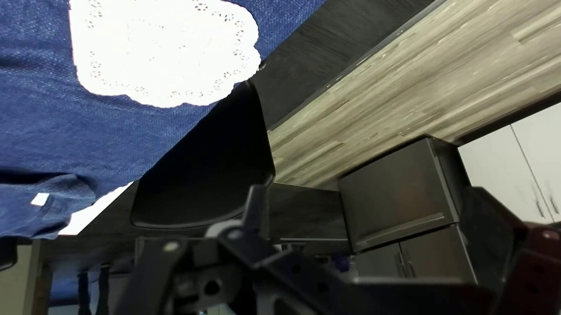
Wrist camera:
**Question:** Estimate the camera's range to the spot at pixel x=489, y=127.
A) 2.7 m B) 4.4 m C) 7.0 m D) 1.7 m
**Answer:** A

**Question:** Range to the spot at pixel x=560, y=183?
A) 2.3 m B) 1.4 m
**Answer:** A

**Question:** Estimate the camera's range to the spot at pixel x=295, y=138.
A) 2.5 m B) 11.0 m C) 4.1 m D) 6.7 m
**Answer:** A

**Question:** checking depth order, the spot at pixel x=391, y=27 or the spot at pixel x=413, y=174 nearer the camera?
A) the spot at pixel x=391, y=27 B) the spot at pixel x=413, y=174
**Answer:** A

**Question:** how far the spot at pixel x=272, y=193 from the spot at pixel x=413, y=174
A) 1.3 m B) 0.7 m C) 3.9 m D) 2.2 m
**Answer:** A

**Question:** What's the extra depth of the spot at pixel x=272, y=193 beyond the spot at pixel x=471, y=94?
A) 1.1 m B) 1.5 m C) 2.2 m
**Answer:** A

